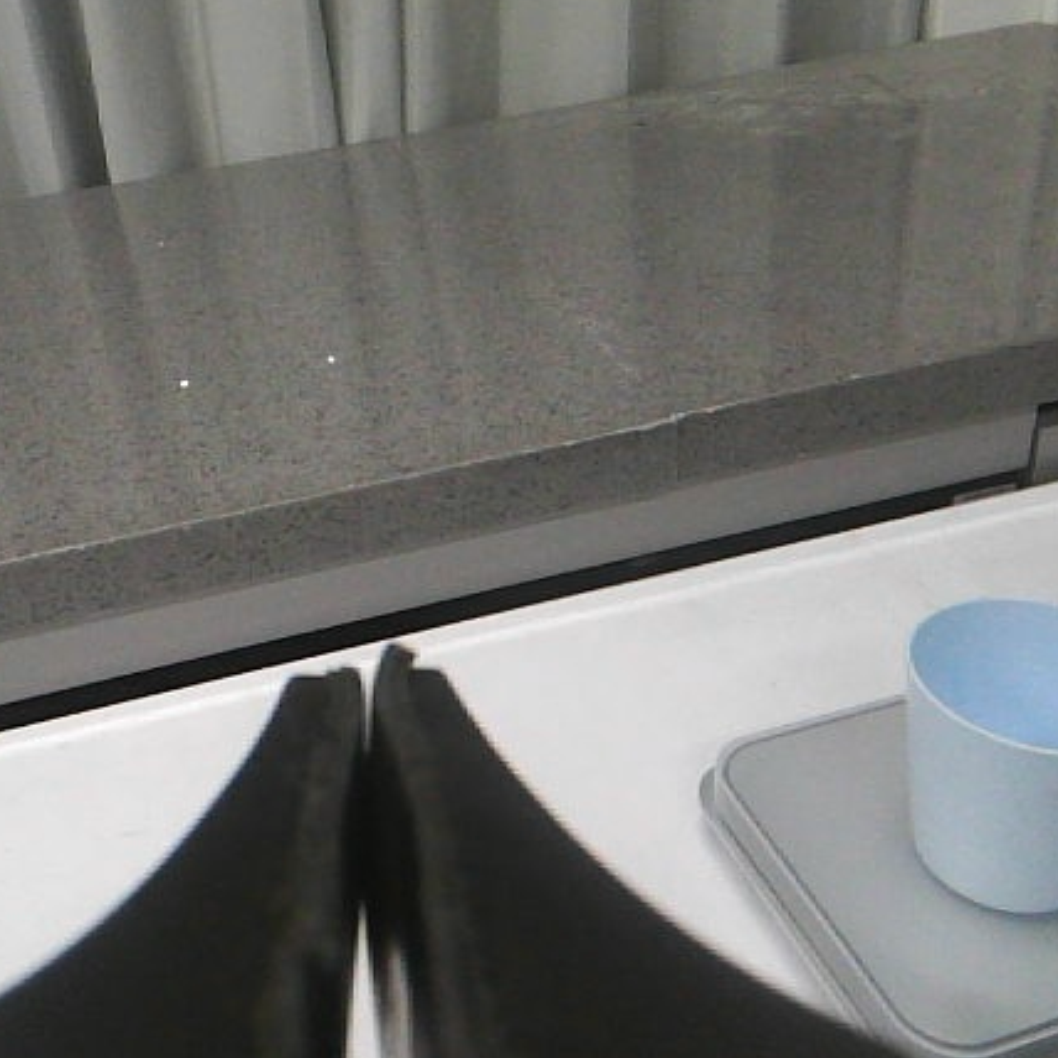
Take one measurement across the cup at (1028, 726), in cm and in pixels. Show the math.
Real size ≈ 10.0 cm
Edges: (1028, 601), (1028, 913)
Size in pixels = 913 - 601 = 312 px
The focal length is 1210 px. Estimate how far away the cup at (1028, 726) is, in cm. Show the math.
Depth = focal length · real size / size in pixels = 1210 · 10.0 / 312 = 38.8 cm
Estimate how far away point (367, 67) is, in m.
1.122
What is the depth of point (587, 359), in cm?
66.8
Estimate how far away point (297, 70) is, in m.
1.108
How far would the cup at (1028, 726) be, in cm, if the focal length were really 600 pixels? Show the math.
Depth = focal length · real size / size in pixels = 600 · 10.0 / 312 = 19.2 cm
